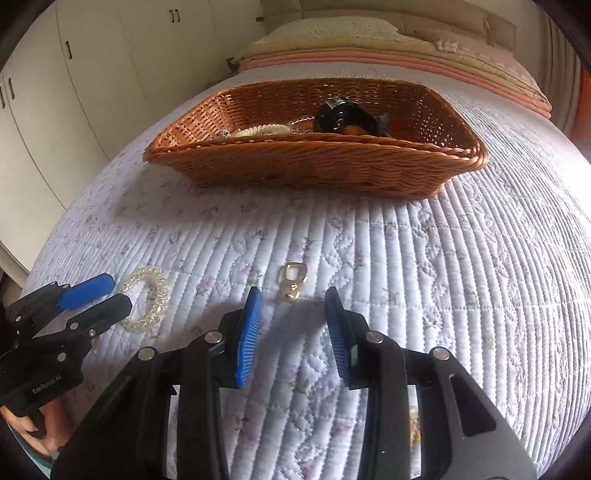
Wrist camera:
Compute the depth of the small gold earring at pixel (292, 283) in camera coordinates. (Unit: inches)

Roughly 5.4 in.

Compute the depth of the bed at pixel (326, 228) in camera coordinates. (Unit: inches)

Roughly 6.3 in.

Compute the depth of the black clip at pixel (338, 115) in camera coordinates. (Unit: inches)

Roughly 6.8 in.

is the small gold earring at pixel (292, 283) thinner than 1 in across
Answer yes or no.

yes

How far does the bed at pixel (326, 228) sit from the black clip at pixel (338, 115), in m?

Best guess: 0.102 m.

